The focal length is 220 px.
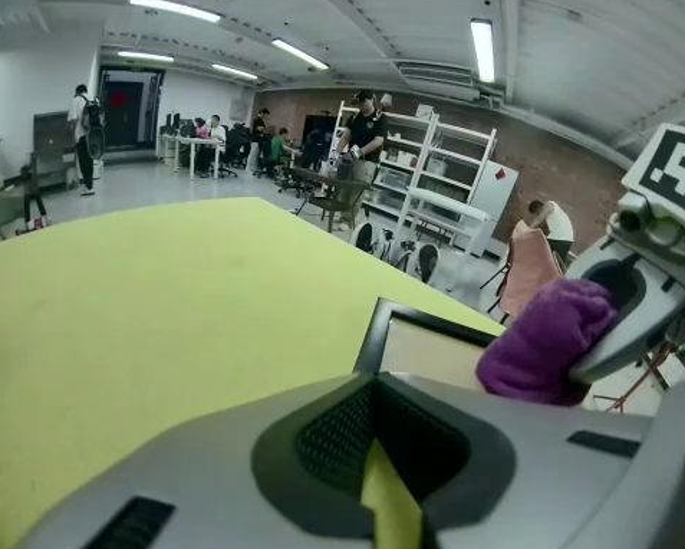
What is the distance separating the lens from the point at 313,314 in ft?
0.591

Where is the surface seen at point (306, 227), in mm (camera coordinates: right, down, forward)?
(-59, -75, 344)

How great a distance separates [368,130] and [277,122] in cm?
447.9

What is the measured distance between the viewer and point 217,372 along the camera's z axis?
0.378 ft

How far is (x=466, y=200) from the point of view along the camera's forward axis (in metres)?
3.215

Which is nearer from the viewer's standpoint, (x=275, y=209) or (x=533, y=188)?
(x=275, y=209)

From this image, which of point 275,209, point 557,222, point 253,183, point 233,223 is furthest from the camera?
point 253,183

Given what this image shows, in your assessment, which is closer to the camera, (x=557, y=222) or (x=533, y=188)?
(x=557, y=222)

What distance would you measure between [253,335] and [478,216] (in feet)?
6.555

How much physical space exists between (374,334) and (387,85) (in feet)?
17.166

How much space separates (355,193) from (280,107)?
467.8cm

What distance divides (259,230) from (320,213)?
3.050m

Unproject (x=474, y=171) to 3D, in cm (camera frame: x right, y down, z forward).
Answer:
(230.9, -183.1, 316.5)

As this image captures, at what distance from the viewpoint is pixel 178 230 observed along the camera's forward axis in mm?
244

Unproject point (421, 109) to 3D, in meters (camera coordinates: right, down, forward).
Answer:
(1.286, -2.818, 2.963)

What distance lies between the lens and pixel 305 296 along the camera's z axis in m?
0.196

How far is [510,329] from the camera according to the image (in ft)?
0.406

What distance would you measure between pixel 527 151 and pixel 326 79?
4.549 meters

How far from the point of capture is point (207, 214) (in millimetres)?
302

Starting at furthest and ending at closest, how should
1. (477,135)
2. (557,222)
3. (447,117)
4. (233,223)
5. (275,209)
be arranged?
(447,117) → (477,135) → (557,222) → (275,209) → (233,223)

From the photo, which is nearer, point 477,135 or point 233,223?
point 233,223

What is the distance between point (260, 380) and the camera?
0.392 ft

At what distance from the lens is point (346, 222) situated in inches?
113.23
